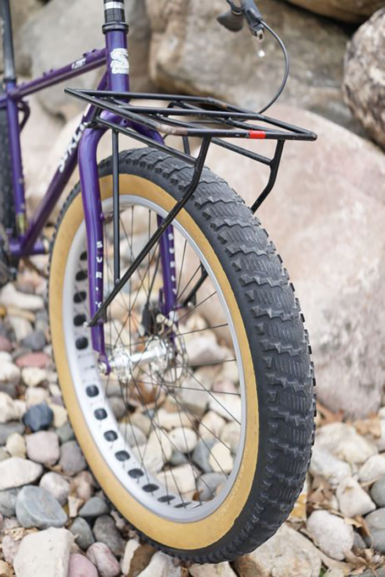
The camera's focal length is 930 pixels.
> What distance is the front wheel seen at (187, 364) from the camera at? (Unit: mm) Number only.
1862
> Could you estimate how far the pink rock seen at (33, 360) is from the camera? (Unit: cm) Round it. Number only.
225
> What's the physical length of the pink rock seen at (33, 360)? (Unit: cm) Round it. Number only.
9
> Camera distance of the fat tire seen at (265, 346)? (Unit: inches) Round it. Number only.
57
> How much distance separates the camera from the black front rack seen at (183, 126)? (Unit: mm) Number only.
1433
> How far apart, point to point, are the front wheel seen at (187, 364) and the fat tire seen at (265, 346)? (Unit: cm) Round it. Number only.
43
